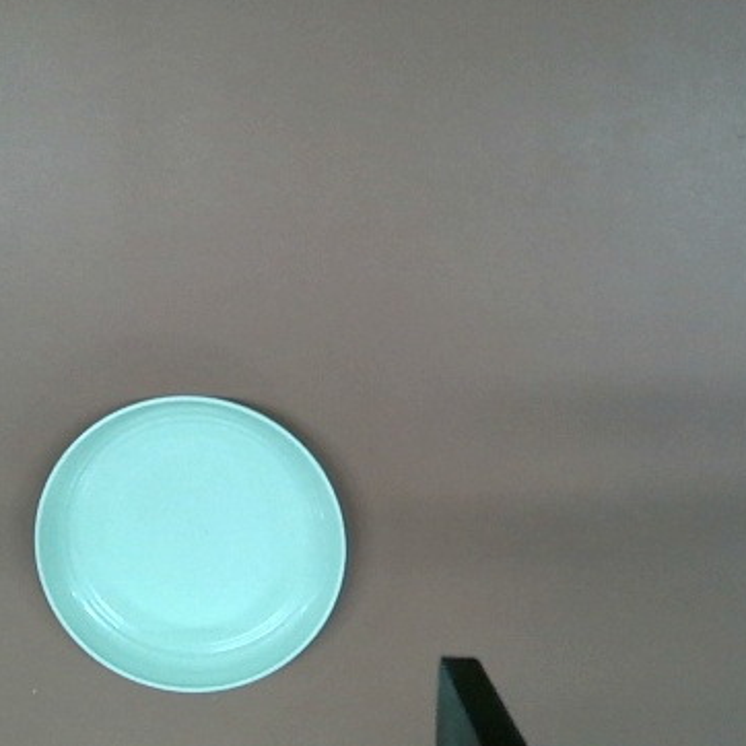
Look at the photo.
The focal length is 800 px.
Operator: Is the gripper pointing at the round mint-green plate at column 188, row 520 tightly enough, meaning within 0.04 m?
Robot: No.
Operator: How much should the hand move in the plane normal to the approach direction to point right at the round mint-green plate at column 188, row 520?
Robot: To center the round mint-green plate at column 188, row 520 on the tool axis, the gripper moves 3.6 cm left and 7.0 cm down.
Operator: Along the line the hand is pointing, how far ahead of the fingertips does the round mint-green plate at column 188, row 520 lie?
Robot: Only counting the approach direction, the round mint-green plate at column 188, row 520 is forward of the fingertip plane by 35.4 cm.
